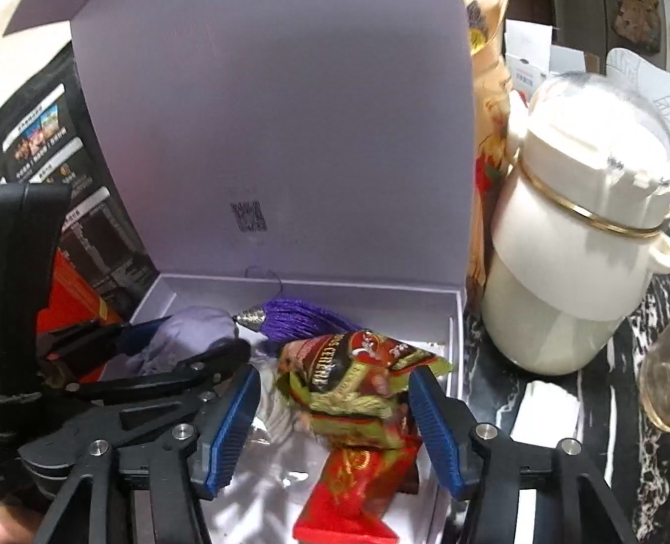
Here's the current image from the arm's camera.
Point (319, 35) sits 3.6 inches from the camera.
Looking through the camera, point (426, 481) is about 5.2 inches away.
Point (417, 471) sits 5.4 inches from the camera.
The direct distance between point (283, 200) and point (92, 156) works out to 6.8 inches.
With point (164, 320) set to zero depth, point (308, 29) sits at -3.2 inches.
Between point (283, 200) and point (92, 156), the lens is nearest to point (283, 200).
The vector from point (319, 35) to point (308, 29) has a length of 0.2 inches.
